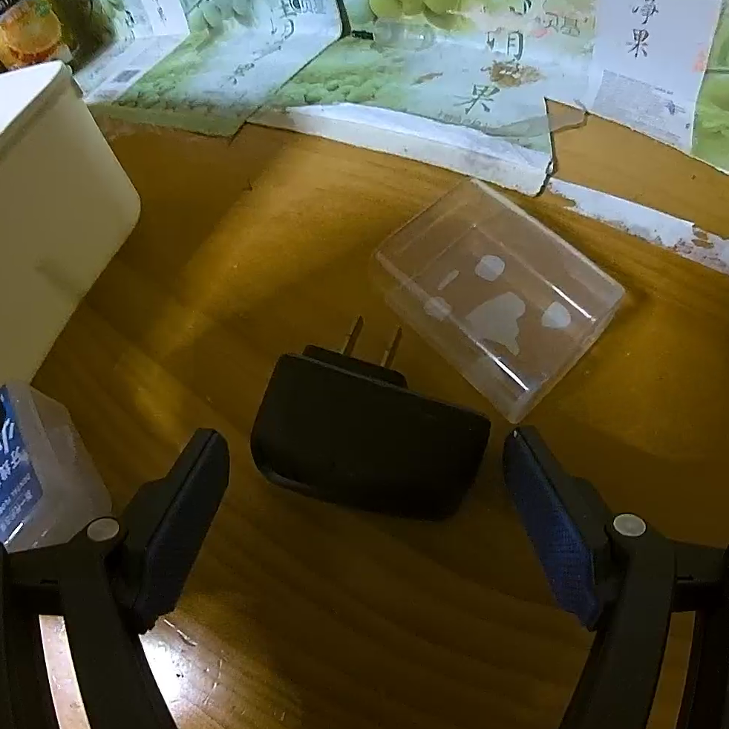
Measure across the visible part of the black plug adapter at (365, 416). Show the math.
Real span ≈ 5.7 cm
Opposite edges: (268, 385), (482, 453)
Span in pixels = √((482 − 268)² + (453 − 385)²) = 225 px
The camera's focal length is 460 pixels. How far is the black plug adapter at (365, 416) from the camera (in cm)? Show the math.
Depth = focal length × real span / span in pixels = 460 × 5.7 / 225 = 11.7 cm
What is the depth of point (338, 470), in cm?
10.7
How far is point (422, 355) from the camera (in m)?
0.14
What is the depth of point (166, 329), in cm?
16.6
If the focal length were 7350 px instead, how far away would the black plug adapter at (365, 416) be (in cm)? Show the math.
Depth = focal length × real span / span in pixels = 7350 × 5.7 / 225 = 186.2 cm
